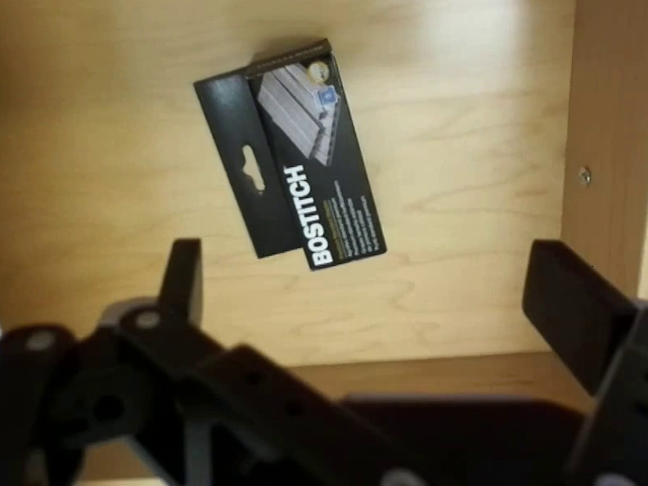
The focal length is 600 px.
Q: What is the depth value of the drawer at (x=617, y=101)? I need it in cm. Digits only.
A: 25.1
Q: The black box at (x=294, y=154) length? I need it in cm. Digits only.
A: 11.7
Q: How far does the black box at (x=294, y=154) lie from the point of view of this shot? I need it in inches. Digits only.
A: 12.0
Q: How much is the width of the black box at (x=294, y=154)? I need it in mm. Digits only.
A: 70
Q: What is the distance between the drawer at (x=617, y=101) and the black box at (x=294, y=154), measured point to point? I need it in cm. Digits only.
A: 14.3
